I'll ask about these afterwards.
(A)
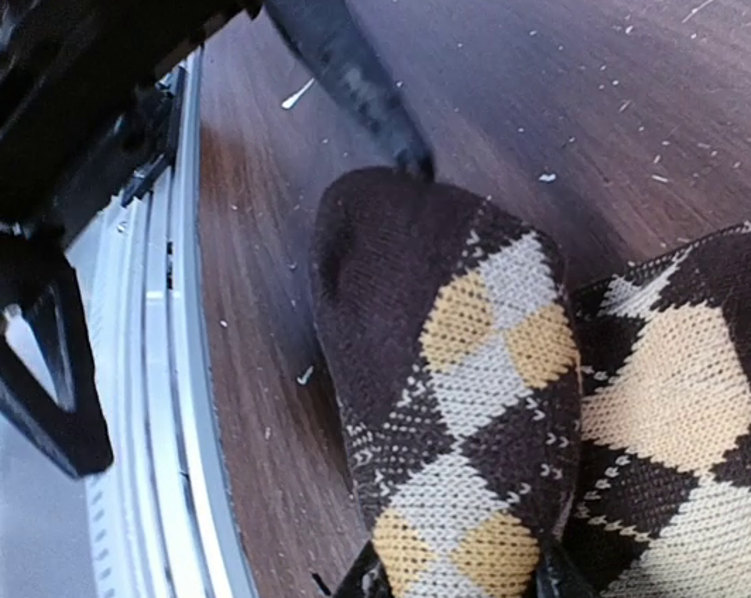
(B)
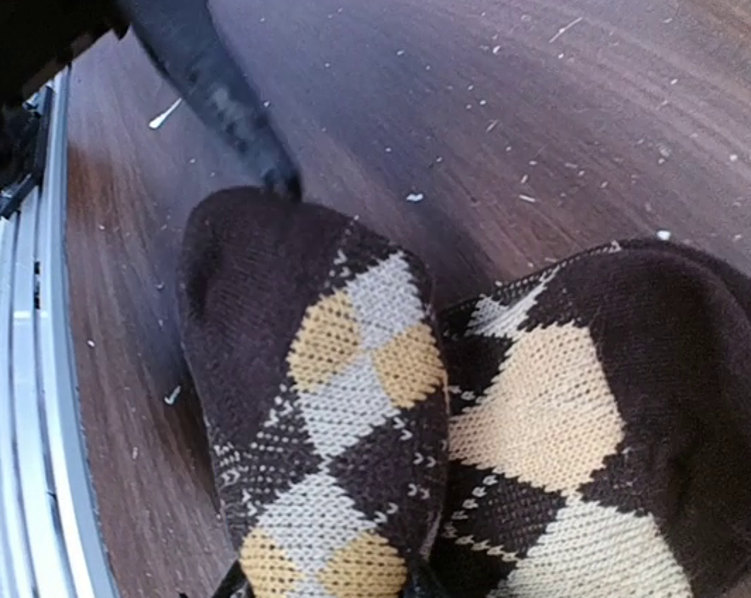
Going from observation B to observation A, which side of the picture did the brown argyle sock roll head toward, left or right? right
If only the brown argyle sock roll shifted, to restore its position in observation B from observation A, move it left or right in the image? left
